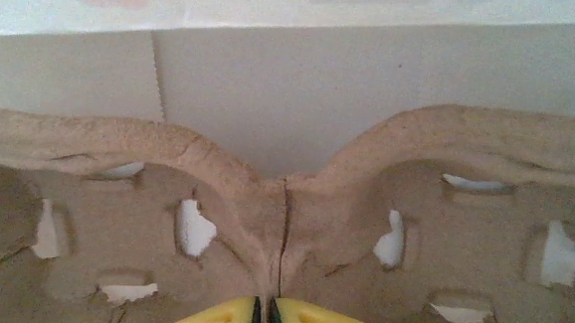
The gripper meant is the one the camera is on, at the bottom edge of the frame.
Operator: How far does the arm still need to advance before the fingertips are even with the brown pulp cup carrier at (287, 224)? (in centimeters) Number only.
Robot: 1.8
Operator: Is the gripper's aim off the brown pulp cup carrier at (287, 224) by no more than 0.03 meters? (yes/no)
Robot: Yes
